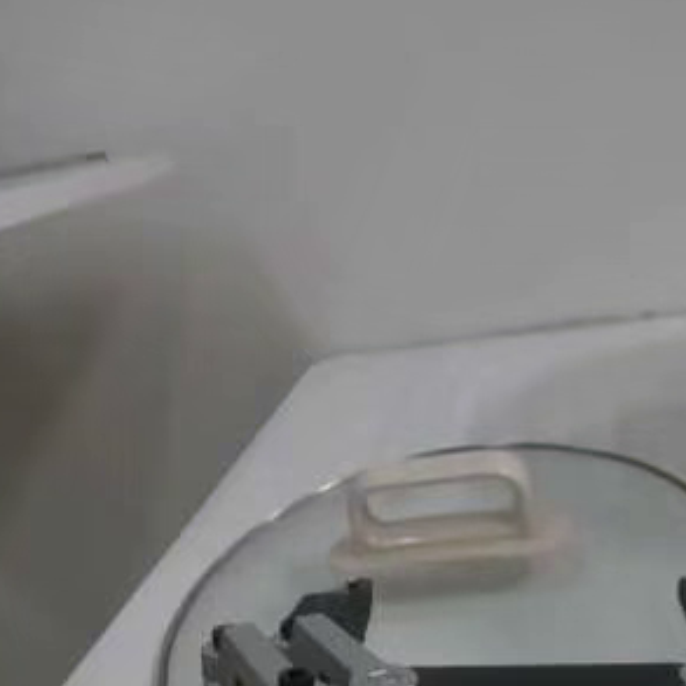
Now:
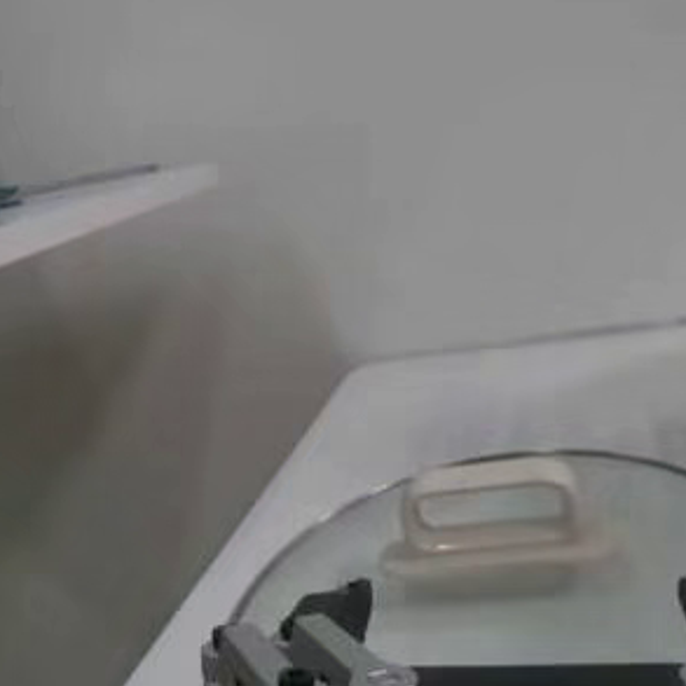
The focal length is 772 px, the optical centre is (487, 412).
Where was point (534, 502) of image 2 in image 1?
[485, 496]
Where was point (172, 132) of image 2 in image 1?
[123, 120]
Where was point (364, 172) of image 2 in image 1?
[321, 162]
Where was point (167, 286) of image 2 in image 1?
[120, 279]
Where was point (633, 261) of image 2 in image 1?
[595, 253]
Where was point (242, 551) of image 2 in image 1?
[190, 549]
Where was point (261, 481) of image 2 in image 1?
[219, 478]
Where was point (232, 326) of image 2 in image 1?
[188, 320]
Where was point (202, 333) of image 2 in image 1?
[157, 327]
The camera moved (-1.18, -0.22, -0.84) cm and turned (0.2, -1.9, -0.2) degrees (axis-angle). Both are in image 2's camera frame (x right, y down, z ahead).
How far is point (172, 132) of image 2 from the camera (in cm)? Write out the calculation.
Match in image 1: (123, 120)
Lens distortion: small
Corrected for the turn = (123, 120) rotated by (-0.2, 1.9, 0.2) degrees = (155, 126)
Shift in x = 155 - 172 = -17 px
Pixels from centre = 155 - 487 = -332 px
Depth = (focal length * move right - pixels from centre * move ahead) / shift = (772 * (-1.18) - (-332) * (-0.84)) / (-17) = (-910.96 - 278.88) / (-17) = -1189.84 / (-17) = 70.0 cm
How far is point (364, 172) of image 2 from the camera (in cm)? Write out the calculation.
Match in image 1: (321, 162)
Lens distortion: small
Corrected for the turn = (321, 162) rotated by (-0.2, 1.9, 0.2) degrees = (349, 166)
Shift in x = 349 - 364 = -15 px
Pixels from centre = 349 - 487 = -138 px
Depth = (focal length * move right - pixels from centre * move ahead) / shift = (772 * (-1.18) - (-138) * (-0.84)) / (-15) = (-910.96 - 115.92) / (-15) = -1026.88 / (-15) = 68.5 cm
